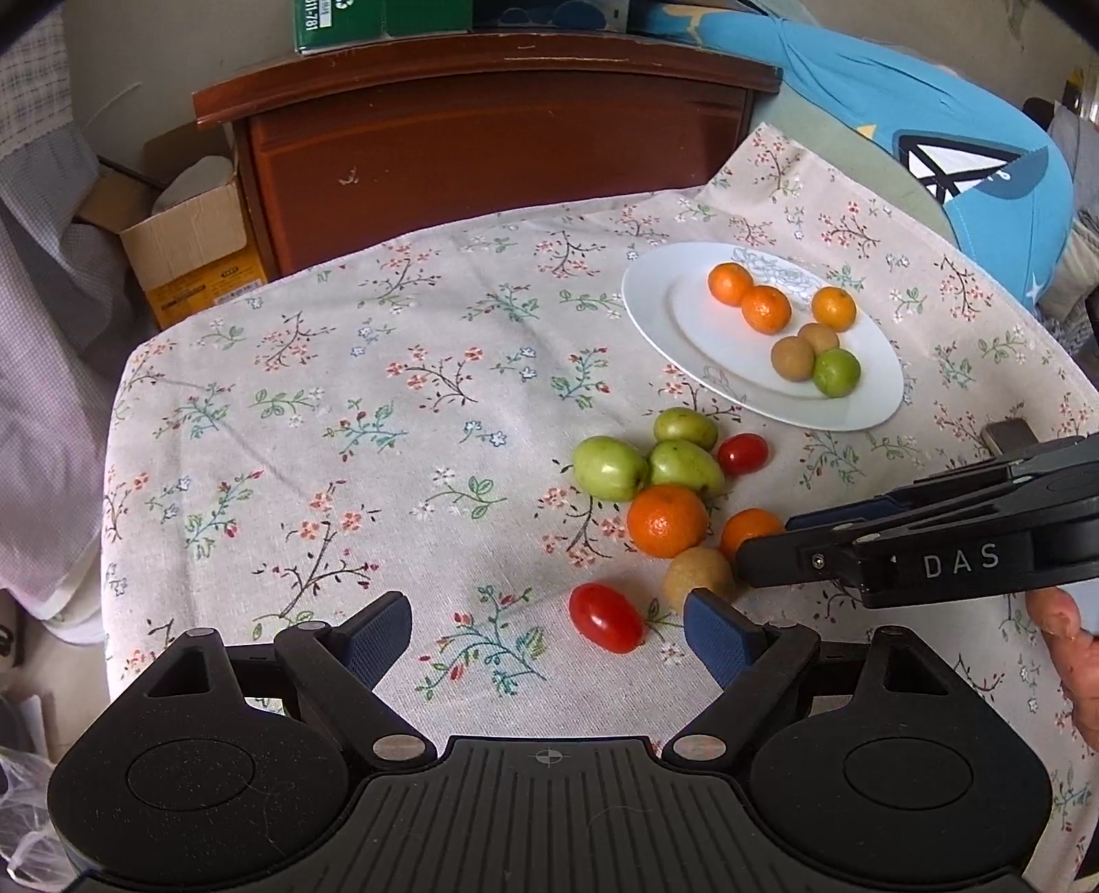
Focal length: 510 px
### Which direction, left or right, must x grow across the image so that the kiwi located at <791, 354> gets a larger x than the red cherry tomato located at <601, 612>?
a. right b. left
a. right

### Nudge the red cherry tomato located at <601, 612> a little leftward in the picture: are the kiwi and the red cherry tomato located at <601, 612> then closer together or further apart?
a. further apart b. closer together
a. further apart

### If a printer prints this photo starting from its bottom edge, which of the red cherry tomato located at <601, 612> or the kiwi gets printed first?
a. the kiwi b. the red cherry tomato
b. the red cherry tomato

